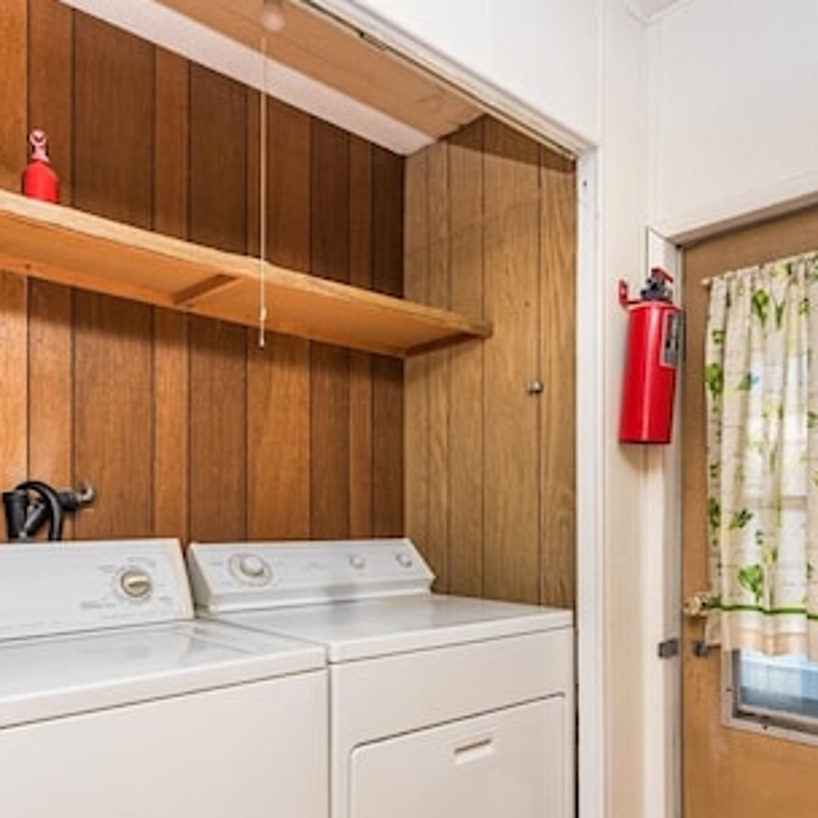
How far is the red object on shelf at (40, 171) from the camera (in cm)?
174.3
